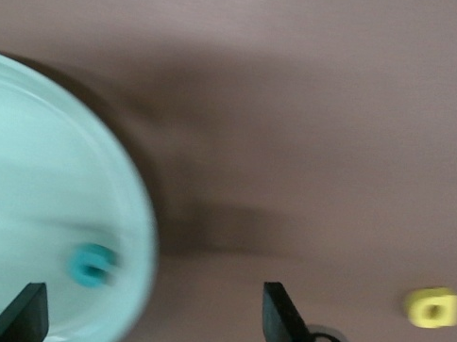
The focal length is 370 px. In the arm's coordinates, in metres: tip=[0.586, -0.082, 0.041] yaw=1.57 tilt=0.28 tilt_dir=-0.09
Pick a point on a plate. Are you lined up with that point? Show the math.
Plate: pixel (8, 189)
Going straight down, the gripper lands at: (163, 230)
Gap right in the image ≈ -0.083 m
Gap up in the image ≈ 0.028 m
Image right, in the arm's axes = (cos(yaw), sin(yaw)) = (cos(1.57), sin(1.57)) = (0.001, 1.000)
Image up, in the arm's axes = (-sin(yaw), cos(yaw)) = (-1.000, 0.001)
Move = gap right · image right + gap up · image up = -0.083 · (0.001, 1.000) + 0.028 · (-1.000, 0.001) = (-0.028, -0.083) m
Goal = tip + move = (0.586, -0.082) + (-0.028, -0.083) = (0.558, -0.165) m
Distance to move = √((-0.028)² + (-0.083)²) = 0.088 m
Lined up (within 0.02 m)? 0.088 ≥ 0.02, so no
